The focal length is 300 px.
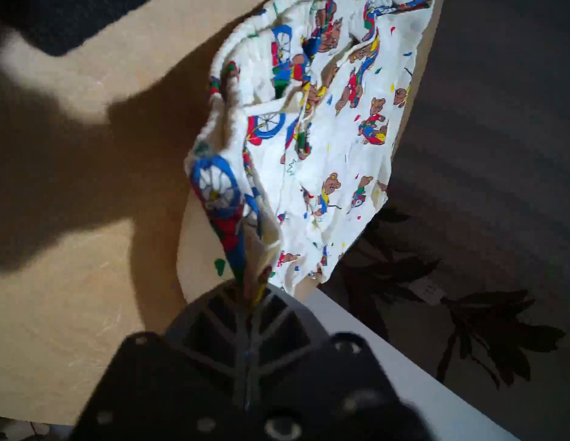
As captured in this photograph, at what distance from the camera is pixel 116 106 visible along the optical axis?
108mm

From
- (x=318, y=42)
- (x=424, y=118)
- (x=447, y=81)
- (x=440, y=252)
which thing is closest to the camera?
(x=318, y=42)

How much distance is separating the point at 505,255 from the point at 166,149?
136.8 centimetres

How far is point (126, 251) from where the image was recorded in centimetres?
16.0

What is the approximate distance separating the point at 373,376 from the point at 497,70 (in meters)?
0.993

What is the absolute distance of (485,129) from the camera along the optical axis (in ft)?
2.893

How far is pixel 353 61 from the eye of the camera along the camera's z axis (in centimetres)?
21.2

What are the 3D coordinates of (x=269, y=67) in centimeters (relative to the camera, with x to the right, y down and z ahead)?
(-0.7, -7.8, 14.4)

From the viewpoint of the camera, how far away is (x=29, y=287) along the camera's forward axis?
120mm

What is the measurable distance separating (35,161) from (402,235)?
1539mm

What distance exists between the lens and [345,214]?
454 millimetres

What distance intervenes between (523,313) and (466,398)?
0.433 meters

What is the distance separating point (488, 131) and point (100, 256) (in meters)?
1.078

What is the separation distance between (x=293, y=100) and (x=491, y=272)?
141.8 cm

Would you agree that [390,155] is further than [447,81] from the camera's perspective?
No

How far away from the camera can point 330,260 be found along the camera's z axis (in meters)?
0.523

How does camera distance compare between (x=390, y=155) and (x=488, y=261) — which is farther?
(x=488, y=261)

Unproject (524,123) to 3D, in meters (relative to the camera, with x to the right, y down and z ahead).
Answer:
(0.698, -0.271, 0.781)

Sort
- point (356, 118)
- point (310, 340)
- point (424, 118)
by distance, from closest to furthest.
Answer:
point (310, 340) < point (356, 118) < point (424, 118)

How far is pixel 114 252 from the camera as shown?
153mm

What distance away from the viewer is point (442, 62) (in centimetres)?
83.1

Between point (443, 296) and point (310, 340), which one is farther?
point (443, 296)

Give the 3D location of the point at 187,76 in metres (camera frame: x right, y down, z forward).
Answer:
(-0.044, -0.067, 0.127)
